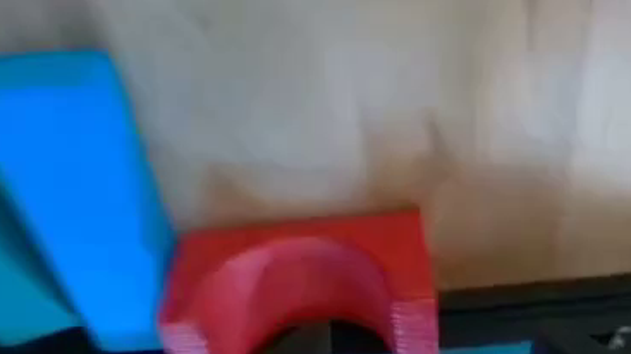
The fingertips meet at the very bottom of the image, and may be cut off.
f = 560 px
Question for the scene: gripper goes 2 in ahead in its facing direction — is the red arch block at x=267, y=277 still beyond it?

No

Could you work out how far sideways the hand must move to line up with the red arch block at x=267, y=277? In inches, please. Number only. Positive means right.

-1.5

